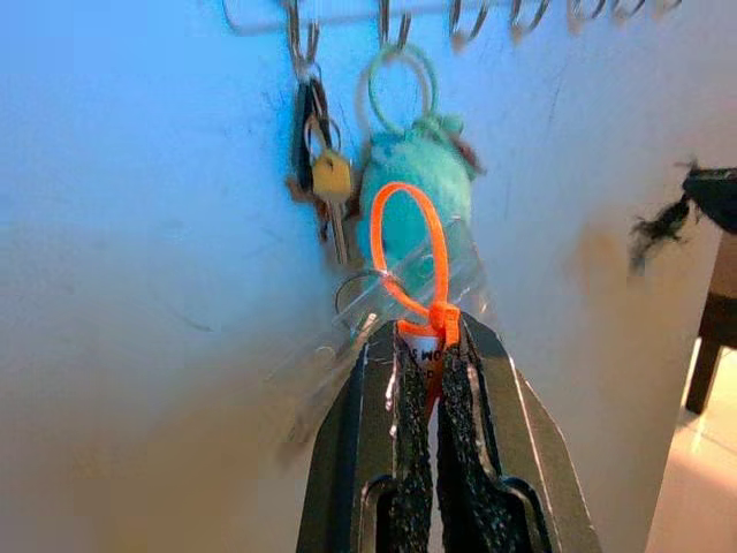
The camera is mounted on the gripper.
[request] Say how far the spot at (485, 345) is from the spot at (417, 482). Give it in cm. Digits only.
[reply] 2.9
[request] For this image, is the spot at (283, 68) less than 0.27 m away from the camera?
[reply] yes
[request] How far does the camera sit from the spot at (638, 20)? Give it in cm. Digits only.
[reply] 28.8
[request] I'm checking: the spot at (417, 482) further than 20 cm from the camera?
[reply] no
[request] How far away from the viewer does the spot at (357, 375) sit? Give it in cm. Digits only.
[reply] 8.5
